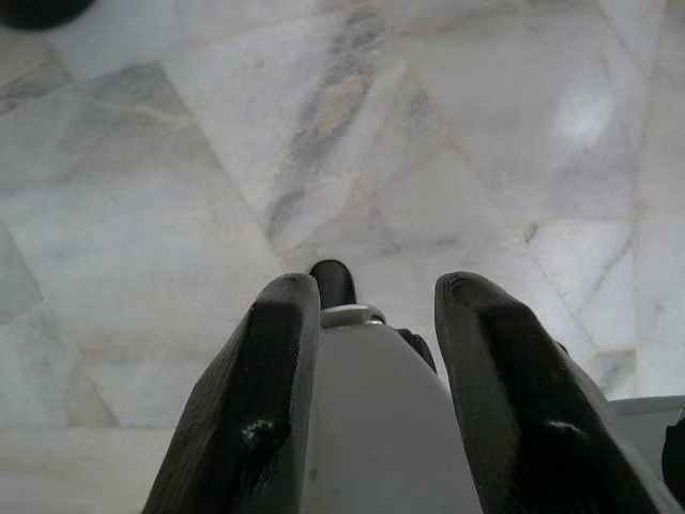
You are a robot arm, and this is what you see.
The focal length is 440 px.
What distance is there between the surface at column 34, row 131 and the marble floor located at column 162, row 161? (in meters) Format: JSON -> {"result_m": 0.197}
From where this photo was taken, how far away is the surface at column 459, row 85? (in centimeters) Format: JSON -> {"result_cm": 66.2}
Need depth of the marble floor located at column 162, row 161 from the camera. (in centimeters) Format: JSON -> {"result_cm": 64.8}
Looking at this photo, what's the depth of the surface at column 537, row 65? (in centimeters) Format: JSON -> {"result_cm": 67.2}
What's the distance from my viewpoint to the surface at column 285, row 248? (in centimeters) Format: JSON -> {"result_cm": 64.5}
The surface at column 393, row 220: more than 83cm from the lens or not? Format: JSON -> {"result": false}
